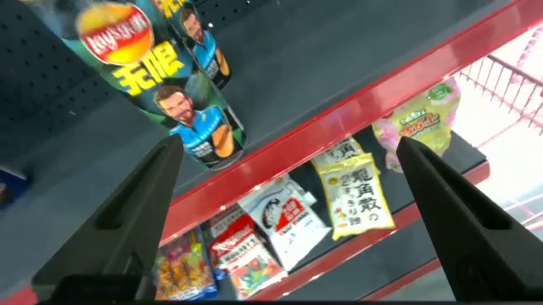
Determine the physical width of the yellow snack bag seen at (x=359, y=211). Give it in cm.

About 12.3 cm.

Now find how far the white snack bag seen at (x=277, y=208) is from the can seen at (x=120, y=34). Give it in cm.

About 54.3 cm.

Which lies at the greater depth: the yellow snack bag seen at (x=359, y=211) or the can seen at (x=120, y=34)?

The yellow snack bag.

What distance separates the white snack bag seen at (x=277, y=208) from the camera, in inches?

About 26.4 in.

